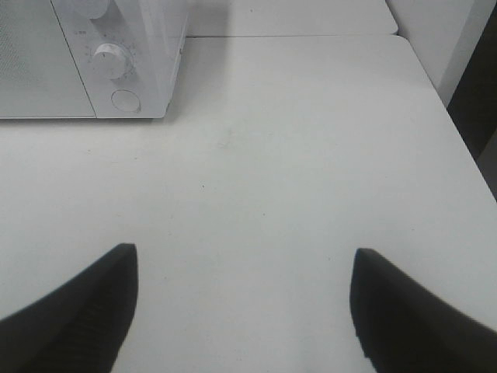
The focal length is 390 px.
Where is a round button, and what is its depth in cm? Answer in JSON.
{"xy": [126, 100], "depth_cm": 49.3}
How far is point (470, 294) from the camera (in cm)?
35.4
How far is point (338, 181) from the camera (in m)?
0.448
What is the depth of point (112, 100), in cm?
49.3
